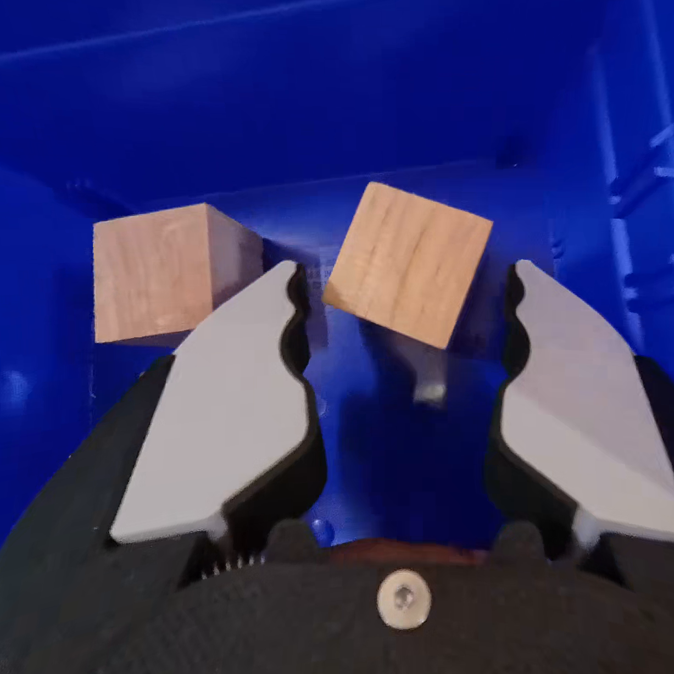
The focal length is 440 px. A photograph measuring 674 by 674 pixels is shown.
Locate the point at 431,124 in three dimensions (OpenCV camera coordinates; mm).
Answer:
(31, -69, 134)

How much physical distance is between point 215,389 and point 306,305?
4.4 cm

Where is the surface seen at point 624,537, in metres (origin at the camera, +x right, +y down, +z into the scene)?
(0.040, 0.027, 0.057)

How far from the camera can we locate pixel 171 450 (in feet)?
0.26

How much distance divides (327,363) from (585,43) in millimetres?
127

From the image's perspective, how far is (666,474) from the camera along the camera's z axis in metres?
0.06

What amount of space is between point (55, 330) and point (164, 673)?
6.34 inches

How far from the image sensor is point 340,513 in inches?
6.44

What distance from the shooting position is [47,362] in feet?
0.59

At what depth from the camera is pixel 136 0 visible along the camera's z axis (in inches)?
3.90

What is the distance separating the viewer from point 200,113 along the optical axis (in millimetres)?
135

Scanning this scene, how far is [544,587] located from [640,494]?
2.4cm

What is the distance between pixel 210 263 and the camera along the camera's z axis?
141 millimetres

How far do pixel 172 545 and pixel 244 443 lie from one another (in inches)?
0.67

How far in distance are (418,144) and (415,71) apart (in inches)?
1.37

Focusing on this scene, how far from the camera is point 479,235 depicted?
11.5 cm

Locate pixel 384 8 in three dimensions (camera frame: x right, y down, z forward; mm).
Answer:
(11, -76, 94)

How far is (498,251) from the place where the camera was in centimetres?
15.1
